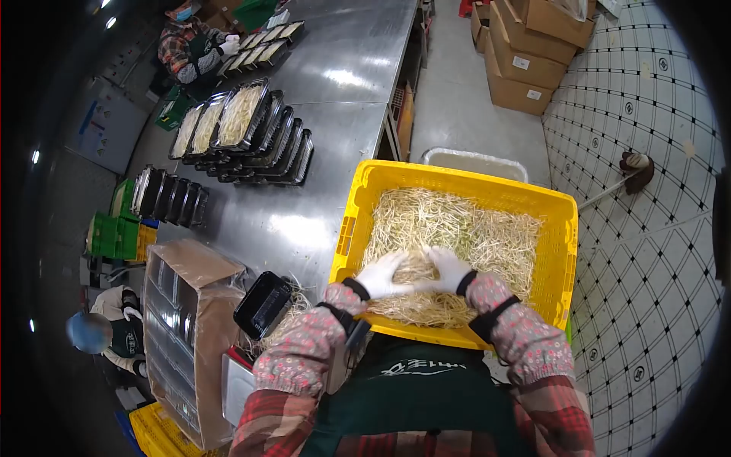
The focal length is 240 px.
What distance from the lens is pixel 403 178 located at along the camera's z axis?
61.2 centimetres

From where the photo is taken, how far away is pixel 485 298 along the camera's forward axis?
1.252ft

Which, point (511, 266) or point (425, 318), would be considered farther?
point (511, 266)

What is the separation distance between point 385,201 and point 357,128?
24.9cm

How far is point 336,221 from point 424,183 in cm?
25.8

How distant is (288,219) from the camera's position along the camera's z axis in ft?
2.177

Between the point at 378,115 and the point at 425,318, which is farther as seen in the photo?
the point at 378,115

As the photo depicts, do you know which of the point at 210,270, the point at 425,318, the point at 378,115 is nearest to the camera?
the point at 425,318

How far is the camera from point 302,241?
64.3cm

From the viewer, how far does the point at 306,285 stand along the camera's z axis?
24.31 inches

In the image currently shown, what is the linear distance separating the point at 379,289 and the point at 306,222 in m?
0.295

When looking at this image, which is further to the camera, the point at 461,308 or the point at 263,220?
the point at 263,220

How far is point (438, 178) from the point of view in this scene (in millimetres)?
564

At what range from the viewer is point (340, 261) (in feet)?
1.738

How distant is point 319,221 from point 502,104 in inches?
66.82

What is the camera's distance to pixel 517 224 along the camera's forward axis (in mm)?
625

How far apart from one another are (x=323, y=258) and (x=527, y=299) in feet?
2.047

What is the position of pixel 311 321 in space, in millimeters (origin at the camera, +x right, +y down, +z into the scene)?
(-113, 170, 383)

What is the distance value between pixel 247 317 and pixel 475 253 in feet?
2.254

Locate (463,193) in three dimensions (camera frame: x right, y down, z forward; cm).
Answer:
(24.9, -9.1, 62.3)

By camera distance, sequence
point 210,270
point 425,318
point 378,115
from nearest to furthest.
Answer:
point 425,318, point 210,270, point 378,115

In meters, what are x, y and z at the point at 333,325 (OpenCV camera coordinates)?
(-0.074, 0.179, 0.390)

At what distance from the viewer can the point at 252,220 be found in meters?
0.702
